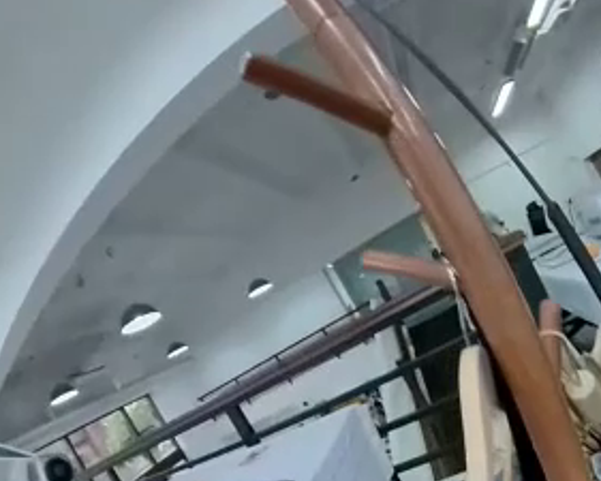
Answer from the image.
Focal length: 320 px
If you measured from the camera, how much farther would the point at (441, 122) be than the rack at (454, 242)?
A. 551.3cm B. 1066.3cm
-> A.
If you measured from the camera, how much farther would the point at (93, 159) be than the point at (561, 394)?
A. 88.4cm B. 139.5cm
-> B.
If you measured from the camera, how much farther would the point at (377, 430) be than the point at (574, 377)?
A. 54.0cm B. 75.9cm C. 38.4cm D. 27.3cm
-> B.
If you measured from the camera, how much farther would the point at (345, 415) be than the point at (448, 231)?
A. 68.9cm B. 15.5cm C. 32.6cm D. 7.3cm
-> A.
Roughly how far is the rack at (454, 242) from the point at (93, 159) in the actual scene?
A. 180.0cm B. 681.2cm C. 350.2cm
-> A.
